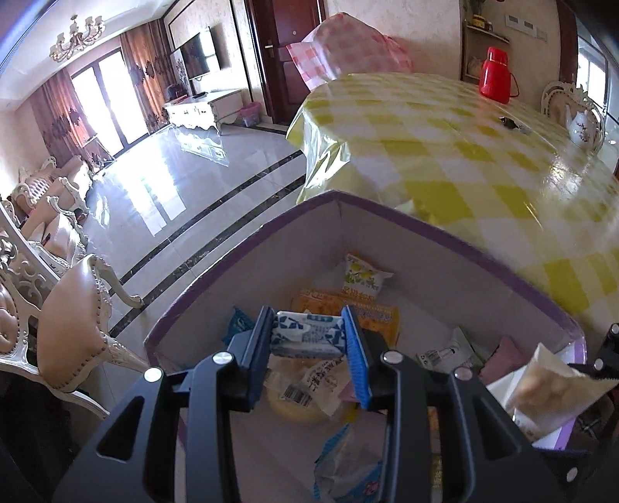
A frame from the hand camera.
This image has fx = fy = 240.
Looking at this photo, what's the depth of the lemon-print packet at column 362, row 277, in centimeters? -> Approx. 26.6 centimeters.
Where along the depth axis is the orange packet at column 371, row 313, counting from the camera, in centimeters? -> Approx. 23.0 centimeters.
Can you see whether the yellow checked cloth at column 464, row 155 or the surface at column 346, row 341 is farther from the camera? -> The yellow checked cloth at column 464, row 155.
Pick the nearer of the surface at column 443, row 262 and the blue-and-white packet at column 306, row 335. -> The blue-and-white packet at column 306, row 335.
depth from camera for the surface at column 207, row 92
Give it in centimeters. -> Approx. 293.2 centimeters.
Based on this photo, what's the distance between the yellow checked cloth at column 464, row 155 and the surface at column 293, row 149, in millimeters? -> Approx. 1986 millimeters.
